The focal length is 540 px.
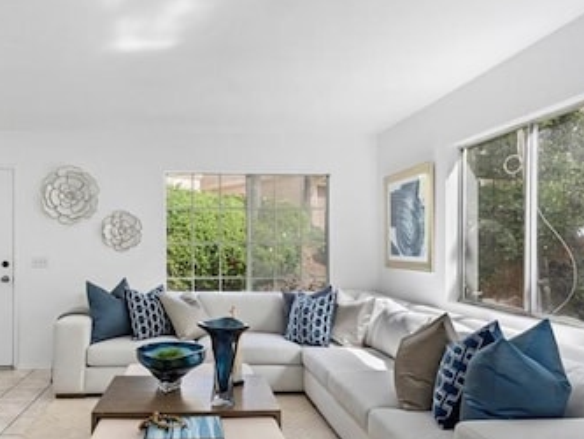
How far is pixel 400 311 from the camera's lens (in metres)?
4.14

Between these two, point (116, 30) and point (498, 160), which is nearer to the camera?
point (116, 30)

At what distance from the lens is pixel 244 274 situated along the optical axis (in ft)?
18.1

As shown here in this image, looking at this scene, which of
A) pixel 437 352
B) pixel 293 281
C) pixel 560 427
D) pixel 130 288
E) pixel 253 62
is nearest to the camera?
pixel 560 427

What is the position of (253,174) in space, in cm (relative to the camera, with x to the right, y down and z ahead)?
(-41, -44, 555)

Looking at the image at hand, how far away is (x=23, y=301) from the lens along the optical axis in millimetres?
4904

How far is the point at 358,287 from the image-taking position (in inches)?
225

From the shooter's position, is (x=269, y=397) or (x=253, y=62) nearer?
(x=269, y=397)

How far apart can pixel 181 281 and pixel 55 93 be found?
87.2 inches

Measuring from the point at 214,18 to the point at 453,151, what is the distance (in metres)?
2.31

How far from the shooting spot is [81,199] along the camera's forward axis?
5.09m

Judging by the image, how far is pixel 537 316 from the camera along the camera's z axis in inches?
134

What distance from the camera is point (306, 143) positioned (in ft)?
18.6

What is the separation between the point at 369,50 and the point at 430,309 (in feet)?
6.40

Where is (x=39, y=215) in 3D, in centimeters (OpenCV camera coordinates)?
(-246, -4, 500)

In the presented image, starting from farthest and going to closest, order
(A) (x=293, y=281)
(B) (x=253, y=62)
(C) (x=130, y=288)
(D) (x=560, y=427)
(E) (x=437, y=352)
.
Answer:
(A) (x=293, y=281), (C) (x=130, y=288), (B) (x=253, y=62), (E) (x=437, y=352), (D) (x=560, y=427)

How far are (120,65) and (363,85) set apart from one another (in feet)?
5.59

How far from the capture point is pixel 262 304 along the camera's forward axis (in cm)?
496

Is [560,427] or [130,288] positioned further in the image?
[130,288]

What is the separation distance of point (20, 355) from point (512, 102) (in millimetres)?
4603

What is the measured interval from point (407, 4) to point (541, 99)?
1053 mm

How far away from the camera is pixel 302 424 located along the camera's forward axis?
141 inches

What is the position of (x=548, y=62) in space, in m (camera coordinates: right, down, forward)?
(1.35, -0.83, 3.21)
